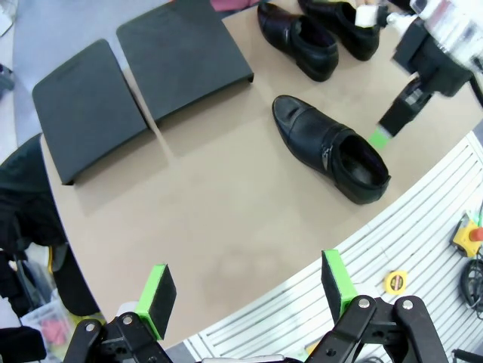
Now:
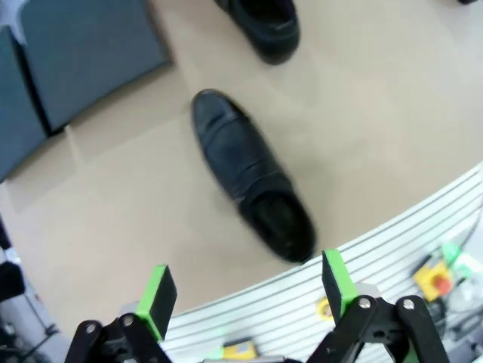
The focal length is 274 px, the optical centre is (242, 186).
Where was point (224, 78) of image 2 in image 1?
[289, 91]
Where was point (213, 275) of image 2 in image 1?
[304, 240]
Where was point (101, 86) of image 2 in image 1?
[205, 88]
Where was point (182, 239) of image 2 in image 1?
[274, 211]
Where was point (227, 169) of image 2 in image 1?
[311, 138]
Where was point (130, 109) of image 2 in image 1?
[219, 115]
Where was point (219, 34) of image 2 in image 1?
[279, 65]
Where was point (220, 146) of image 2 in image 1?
[302, 126]
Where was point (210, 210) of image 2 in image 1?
[296, 183]
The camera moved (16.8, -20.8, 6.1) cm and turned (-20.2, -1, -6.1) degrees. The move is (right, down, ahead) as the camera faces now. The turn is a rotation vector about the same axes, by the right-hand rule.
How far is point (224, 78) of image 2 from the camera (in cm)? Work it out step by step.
In image 1: (289, 91)
Lens distortion: too large to triangulate
Estimated depth ≈ 39.5 cm
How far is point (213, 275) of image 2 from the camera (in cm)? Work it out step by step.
In image 1: (304, 240)
Lens distortion: small
With the camera's turn undone = (304, 240) rotated by (20.2, 1, 6.1) degrees = (307, 149)
Disparity in y = 149 - 275 = -126 px
Pixels from centre = 149 - 186 = -37 px
Depth = (focal length * move down - pixels from centre * move ahead) / disparity = (274 * (-20.8) - (-37) * 6.1) / (-126) = (-5699.2 - (-225.7)) / (-126) = -5473.5 / (-126) = 43.4 cm
